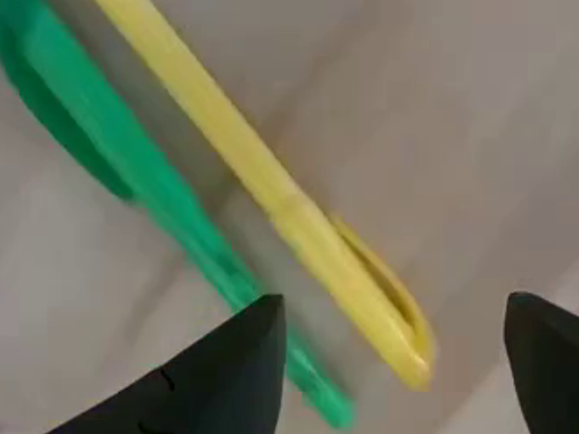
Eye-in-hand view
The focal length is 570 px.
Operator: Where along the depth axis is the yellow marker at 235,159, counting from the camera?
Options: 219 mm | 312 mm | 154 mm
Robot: 154 mm
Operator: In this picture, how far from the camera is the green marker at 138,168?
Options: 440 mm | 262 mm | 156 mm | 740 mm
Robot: 156 mm
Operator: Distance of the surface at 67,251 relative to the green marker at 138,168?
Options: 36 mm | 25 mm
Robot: 36 mm
